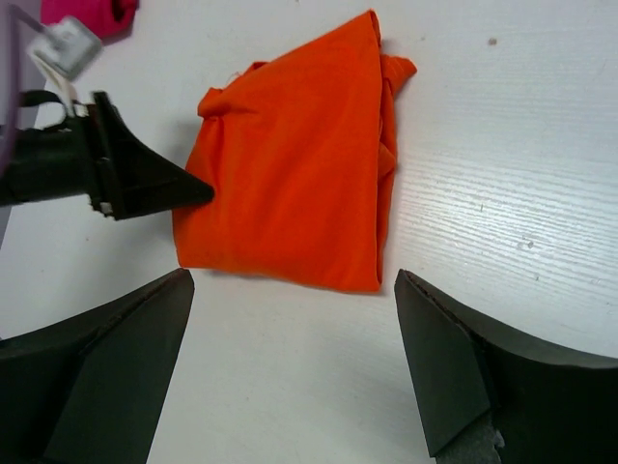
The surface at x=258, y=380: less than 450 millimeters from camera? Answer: yes
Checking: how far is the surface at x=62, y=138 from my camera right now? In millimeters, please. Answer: 303
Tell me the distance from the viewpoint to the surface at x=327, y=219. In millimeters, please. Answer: 302
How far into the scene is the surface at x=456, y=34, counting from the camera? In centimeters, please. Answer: 30.1
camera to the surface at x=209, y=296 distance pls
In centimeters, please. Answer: 39.4
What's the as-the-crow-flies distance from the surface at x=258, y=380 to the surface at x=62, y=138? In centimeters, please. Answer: 26.6
